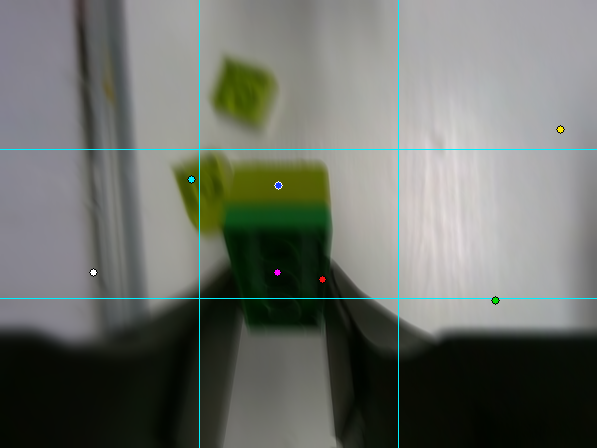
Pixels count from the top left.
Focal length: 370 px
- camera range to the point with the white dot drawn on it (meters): 0.27
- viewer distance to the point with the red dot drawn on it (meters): 0.13
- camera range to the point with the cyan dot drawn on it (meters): 0.24
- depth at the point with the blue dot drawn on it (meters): 0.11
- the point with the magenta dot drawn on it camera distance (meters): 0.12
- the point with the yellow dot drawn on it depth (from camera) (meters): 0.21
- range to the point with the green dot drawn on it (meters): 0.22
